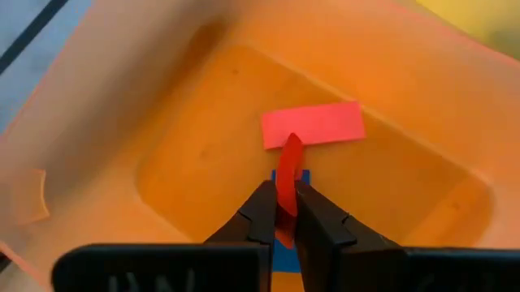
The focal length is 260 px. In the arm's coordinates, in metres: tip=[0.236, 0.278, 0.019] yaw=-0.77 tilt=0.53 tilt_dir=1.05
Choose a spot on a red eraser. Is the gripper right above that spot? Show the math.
Red eraser: pixel (283, 188)
Going straight down, the gripper lands at: (290, 194)
Gap right in the picture ~ -0.001 m
Gap up in the picture ~ 0.002 m
Picture right, in the arm's axes = (cos(yaw), sin(yaw)) = (cos(-0.77), sin(-0.77)) = (0.718, -0.696)
Picture up, in the arm's axes = (-sin(yaw), cos(yaw)) = (0.696, 0.718)
Move = gap right * picture right + gap up * picture up = -0.001 * (0.718, -0.696) + 0.002 * (0.696, 0.718) = (0.001, 0.002) m
Target = tip + move = (0.236, 0.278) + (0.001, 0.002) = (0.237, 0.280) m
Distance to move = sqrt(0.001**2 + 0.002**2) = 0.002 m
Lined up (within 0.02 m)? 0.002 < 0.02, so yes
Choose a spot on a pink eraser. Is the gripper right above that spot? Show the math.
Pink eraser: pixel (313, 126)
Going straight down, the gripper lands at: (290, 194)
Gap right in the picture ~ 0.013 m
Gap up in the picture ~ 0.034 m
Picture right, in the arm's axes = (cos(yaw), sin(yaw)) = (cos(-0.77), sin(-0.77)) = (0.718, -0.696)
Picture up, in the arm's axes = (-sin(yaw), cos(yaw)) = (0.696, 0.718)
Move = gap right * picture right + gap up * picture up = 0.013 * (0.718, -0.696) + 0.034 * (0.696, 0.718) = (0.033, 0.015) m
Target = tip + move = (0.236, 0.278) + (0.033, 0.015) = (0.269, 0.293) m
Distance to move = sqrt(0.033**2 + 0.015**2) = 0.036 m
Lined up (within 0.02 m)? 0.036 >= 0.02, so no
